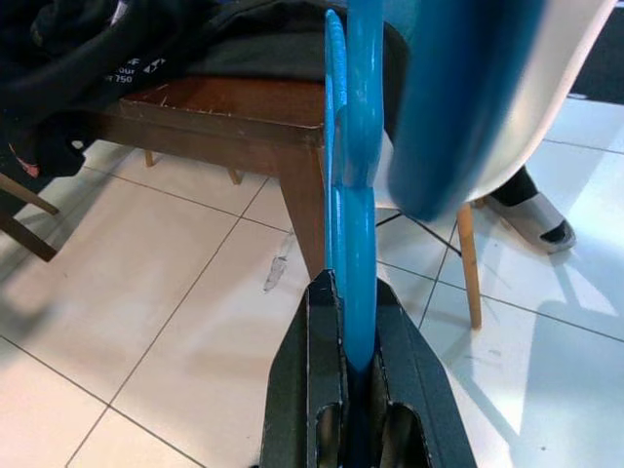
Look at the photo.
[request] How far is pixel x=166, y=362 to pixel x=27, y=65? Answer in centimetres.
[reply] Around 75.6cm
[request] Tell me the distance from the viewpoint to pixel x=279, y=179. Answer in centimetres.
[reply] Around 31.3cm
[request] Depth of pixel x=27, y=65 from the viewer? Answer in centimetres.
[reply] Around 31.0cm
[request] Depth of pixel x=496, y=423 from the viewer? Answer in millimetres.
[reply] Around 724mm
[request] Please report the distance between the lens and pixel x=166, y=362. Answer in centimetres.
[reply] Around 91.8cm
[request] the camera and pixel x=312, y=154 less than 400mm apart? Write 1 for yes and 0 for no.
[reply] 1
